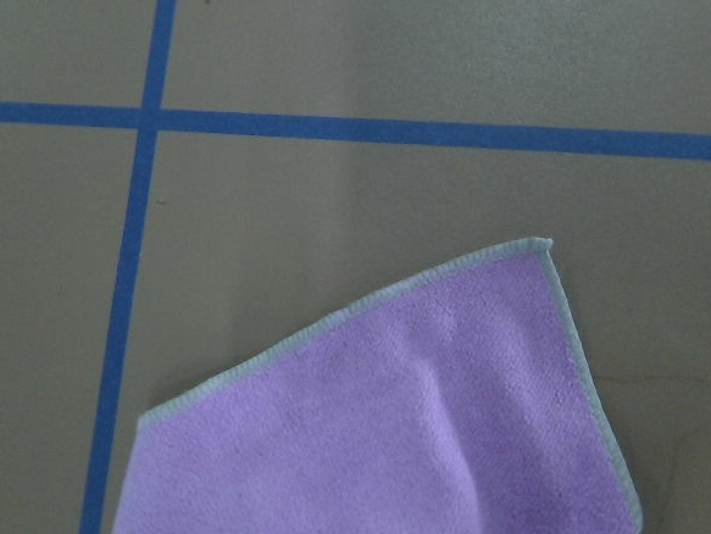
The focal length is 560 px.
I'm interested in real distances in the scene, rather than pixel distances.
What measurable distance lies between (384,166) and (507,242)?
61 millimetres

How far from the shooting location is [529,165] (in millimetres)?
230

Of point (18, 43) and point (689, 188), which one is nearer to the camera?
point (689, 188)

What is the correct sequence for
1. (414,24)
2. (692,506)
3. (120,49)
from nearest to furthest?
(692,506)
(414,24)
(120,49)

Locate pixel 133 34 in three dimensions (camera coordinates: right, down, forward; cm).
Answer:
(-10.6, -11.1, 27.0)

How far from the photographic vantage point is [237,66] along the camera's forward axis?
0.258 metres

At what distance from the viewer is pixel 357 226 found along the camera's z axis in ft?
0.791

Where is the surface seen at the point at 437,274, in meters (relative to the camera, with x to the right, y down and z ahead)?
(0.034, 0.003, 0.231)

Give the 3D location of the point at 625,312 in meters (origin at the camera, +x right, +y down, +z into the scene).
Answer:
(0.105, 0.018, 0.218)

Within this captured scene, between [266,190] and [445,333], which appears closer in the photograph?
[445,333]

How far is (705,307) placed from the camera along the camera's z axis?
0.213 m

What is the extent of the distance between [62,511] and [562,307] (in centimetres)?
23.5

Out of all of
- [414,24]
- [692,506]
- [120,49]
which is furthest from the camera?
[120,49]

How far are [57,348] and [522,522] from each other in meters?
0.216

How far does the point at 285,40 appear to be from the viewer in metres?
0.255

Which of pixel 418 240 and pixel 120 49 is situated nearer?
pixel 418 240

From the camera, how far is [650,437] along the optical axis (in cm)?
21.3

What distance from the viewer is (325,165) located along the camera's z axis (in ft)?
0.809

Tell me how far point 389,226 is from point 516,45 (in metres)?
0.092

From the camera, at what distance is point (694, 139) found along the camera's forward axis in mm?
219

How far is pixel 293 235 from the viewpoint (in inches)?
9.70

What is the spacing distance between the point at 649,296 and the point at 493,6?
13.6 cm

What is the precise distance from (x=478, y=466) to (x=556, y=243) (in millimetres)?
94
